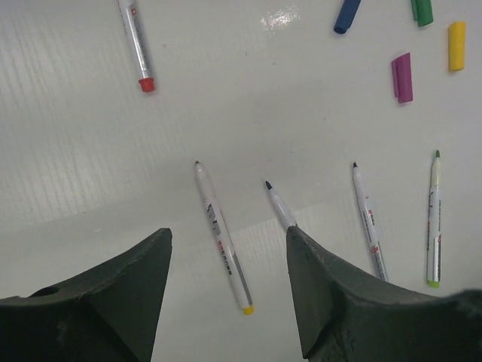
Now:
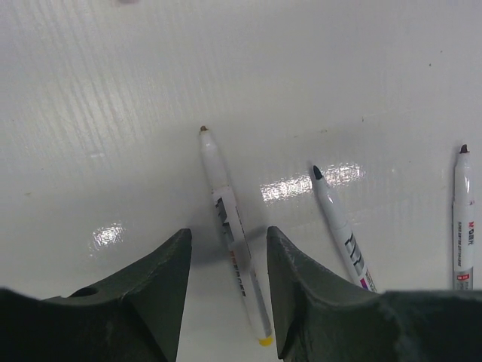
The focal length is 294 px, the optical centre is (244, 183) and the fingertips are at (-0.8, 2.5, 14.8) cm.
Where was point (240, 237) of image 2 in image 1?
[224, 230]
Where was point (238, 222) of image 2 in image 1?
[222, 220]
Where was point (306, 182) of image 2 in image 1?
[262, 192]
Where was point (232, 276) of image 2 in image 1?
[220, 259]
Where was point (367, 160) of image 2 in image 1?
[299, 176]
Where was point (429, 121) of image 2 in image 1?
[331, 150]
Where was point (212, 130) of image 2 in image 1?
[202, 163]
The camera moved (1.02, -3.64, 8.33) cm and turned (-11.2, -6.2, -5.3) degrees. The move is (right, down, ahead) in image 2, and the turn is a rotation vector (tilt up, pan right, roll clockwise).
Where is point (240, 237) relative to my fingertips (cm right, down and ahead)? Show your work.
Match in image 1: (224, 230)
Lens distortion: small
Corrected for the turn = (224, 230) rotated by (11.2, 6.2, 5.3) degrees = (254, 172)
Shift in y = 172 - 237 = -65 px
Pixels from centre = 172 - 183 = -11 px
Depth = (focal length · move down - pixels from centre · move ahead) / shift = (294 · (-3.64) - (-11) · 8.33) / (-65) = (-1070.16 - (-91.63)) / (-65) = -978.53 / (-65) = 15.1 cm
Right of the camera = (x - centre x) · depth / focal length = (240 - 244) · 15.1 / 294 = -0.2 cm
Down from the camera = (y - centre y) · depth / focal length = (237 - 183) · 15.1 / 294 = 2.8 cm
From the fingertips = (right, down, depth) - fingertips = (-0.2, 2.8, 15.1) - (-0.8, 2.5, 14.8) = (0.6, 0.3, 0.3) cm
Would the fingertips close on that exact spot? yes
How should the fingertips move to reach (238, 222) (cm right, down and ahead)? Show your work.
Match in image 1: (222, 220)
Lens distortion: small
Corrected for the turn = (222, 220) rotated by (11.2, 6.2, 5.3) degrees = (253, 162)
Shift in y = 162 - 222 = -60 px
Pixels from centre = 162 - 183 = -21 px
Depth = (focal length · move down - pixels from centre · move ahead) / shift = (294 · (-3.64) - (-21) · 8.33) / (-60) = (-1070.16 - (-174.93)) / (-60) = -895.23 / (-60) = 14.9 cm
Right of the camera = (x - centre x) · depth / focal length = (238 - 244) · 14.9 / 294 = -0.3 cm
Down from the camera = (y - centre y) · depth / focal length = (222 - 183) · 14.9 / 294 = 2.0 cm
From the fingertips = (right, down, depth) - fingertips = (-0.3, 2.0, 14.9) - (-0.8, 2.5, 14.8) = (0.5, -0.5, 0.1) cm
Would the fingertips close on that exact spot? yes
